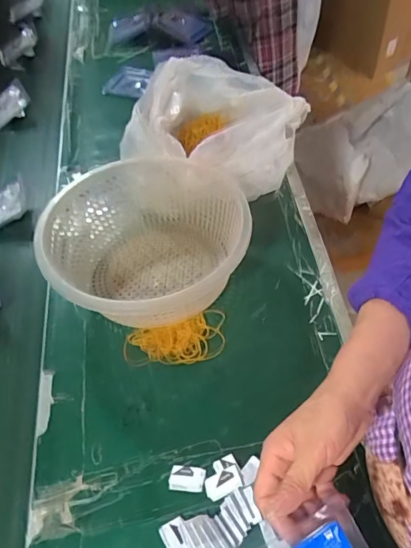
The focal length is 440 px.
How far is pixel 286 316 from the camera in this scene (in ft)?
1.997

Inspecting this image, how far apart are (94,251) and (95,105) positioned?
1.402 feet

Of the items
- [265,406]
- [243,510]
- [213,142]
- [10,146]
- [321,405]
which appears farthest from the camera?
[10,146]

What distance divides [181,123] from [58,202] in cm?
30.6

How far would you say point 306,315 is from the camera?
23.91 inches

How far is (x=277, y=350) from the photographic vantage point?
573mm

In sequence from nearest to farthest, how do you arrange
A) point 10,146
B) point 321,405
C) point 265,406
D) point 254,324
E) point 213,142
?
point 321,405, point 265,406, point 254,324, point 213,142, point 10,146

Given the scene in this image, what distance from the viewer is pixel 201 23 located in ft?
3.942

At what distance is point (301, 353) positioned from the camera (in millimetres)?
569

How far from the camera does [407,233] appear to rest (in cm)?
35.9

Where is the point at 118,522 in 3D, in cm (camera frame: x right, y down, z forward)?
(-9.4, 27.2, 46.3)

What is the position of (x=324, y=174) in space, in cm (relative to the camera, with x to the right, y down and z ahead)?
(42.1, -34.1, 152.2)

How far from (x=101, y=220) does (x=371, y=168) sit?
110.6 centimetres

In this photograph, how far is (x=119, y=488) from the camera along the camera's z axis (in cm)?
48.6

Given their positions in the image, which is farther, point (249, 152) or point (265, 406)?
point (249, 152)

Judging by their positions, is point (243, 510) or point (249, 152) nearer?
point (243, 510)

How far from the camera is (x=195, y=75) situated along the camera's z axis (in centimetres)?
81.7

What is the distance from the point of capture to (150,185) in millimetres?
703

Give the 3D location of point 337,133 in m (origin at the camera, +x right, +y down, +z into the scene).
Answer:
(0.433, -0.451, 1.431)

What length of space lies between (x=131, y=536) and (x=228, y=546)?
0.108 metres

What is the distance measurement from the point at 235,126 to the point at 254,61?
473 millimetres

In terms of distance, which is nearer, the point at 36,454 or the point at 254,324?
the point at 36,454

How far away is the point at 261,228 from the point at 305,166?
873 mm
